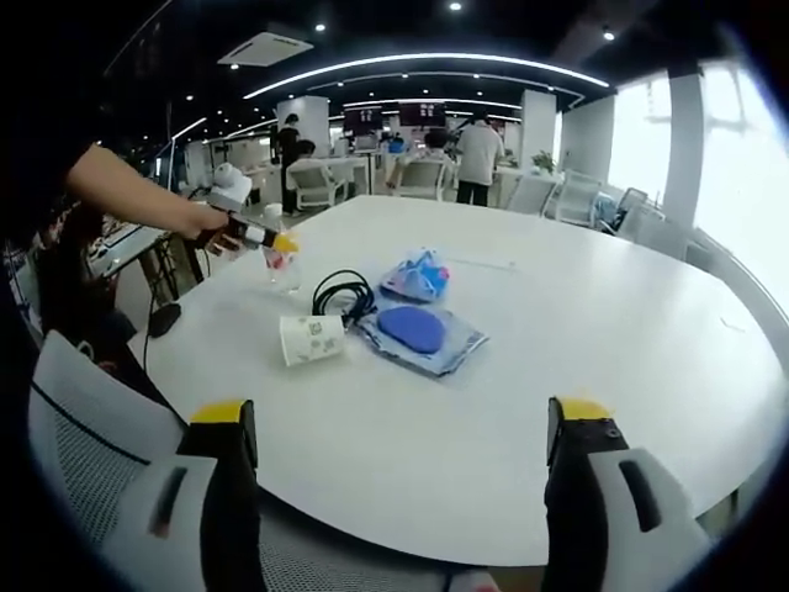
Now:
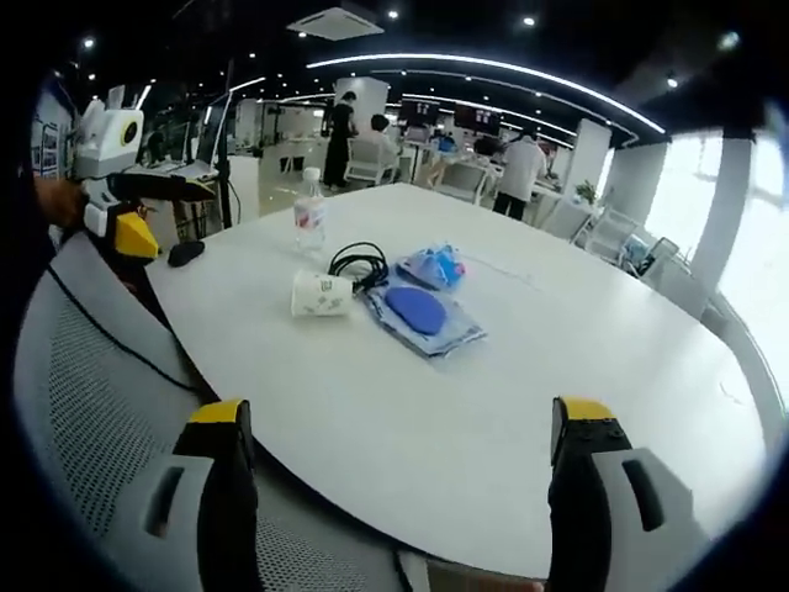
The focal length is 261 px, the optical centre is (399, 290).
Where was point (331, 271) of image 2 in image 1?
[315, 309]
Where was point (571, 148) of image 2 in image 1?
[519, 121]
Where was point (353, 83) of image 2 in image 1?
[293, 104]
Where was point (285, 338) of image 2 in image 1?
[287, 392]
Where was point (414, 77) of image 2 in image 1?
[352, 85]
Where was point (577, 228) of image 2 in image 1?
[544, 200]
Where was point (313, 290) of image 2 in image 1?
[303, 336]
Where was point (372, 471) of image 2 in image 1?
[415, 506]
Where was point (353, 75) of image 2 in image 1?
[291, 97]
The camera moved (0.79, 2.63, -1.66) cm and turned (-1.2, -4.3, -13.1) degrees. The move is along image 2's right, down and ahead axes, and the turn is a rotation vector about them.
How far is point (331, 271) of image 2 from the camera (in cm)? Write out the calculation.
Match in image 1: (315, 309)
Lens distortion: small
With the camera's turn undone = (315, 309) rotated by (1.2, 4.3, 13.1) degrees = (335, 286)
Shift in y = 286 - 271 = 15 px
Pixels from centre = 286 - 290 = -4 px
Depth = (focal length * move down - pixels from centre * move ahead) / shift = (261 * 2.63 - (-4) * (-1.66)) / 15 = (686.43 - 6.64) / 15 = 679.79 / 15 = 45.3 cm
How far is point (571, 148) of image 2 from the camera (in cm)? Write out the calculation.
Match in image 1: (519, 121)
Lens distortion: too large to triangulate
Depth by eye: about 419.0 cm
